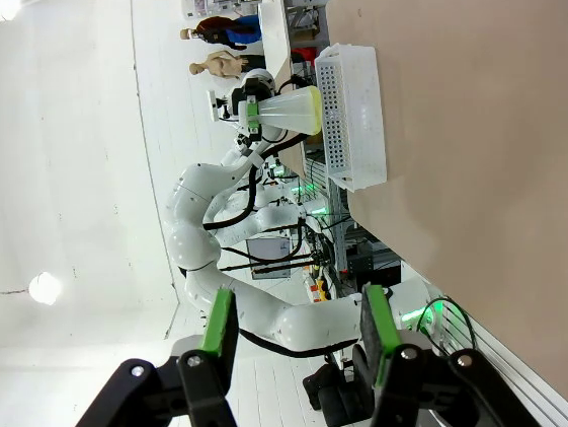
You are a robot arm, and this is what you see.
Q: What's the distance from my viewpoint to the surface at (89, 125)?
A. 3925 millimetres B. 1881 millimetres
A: A. 3925 millimetres
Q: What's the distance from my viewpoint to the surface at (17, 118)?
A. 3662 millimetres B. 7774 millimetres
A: A. 3662 millimetres
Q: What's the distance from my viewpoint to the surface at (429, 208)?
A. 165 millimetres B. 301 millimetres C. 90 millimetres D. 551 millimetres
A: D. 551 millimetres
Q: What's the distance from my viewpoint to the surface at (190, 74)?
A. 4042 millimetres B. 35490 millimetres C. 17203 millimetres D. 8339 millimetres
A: A. 4042 millimetres
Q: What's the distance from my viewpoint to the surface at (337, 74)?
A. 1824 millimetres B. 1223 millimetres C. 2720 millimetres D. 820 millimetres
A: D. 820 millimetres
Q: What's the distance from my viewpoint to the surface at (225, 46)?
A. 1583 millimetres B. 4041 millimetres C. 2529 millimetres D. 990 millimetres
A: B. 4041 millimetres
